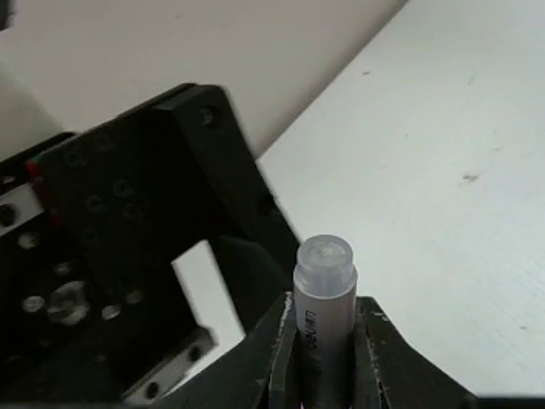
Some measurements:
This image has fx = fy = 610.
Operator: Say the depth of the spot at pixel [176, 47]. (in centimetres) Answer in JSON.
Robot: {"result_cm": 70.2}
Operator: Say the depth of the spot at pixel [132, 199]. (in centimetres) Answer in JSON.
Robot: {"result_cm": 18.5}
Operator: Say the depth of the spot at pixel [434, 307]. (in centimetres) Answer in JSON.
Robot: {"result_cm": 48.8}
